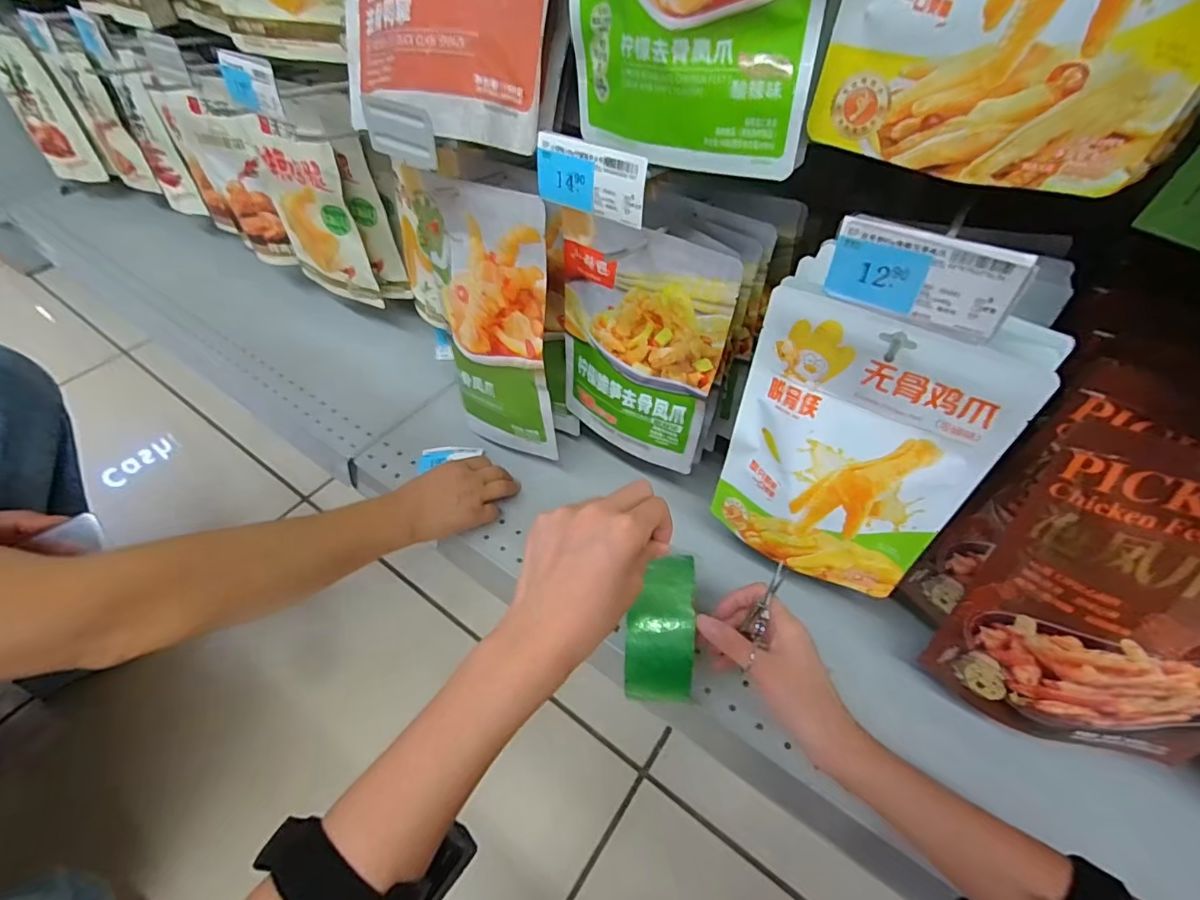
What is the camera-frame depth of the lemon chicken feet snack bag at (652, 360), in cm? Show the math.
Edge pixels: (655, 230), (655, 466)
Real span across the line of sight ~ 22.5 cm
Apparent span = 466 - 230 = 236 px
Focal length ~ 520 px
Distance = focal length * real span / apparent span = 520 * 22.5 / 236 = 49.6 cm
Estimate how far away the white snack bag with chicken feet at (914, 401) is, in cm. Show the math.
Edge pixels: (1005, 316), (893, 590)
Real span across the line of sight ~ 22.3 cm
Apparent span = sqrt((1005 - 893)**2 + (590 - 316)**2) = 296 px
Distance = focal length * real span / apparent span = 520 * 22.3 / 296 = 39.2 cm
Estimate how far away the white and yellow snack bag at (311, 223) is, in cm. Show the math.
Edge pixels: (257, 116), (382, 308)
Real span across the line of sight ~ 31.7 cm
Apparent span = sqrt((382 - 257)**2 + (308 - 116)**2) = 229 px
Distance = focal length * real span / apparent span = 520 * 31.7 / 229 = 72.0 cm
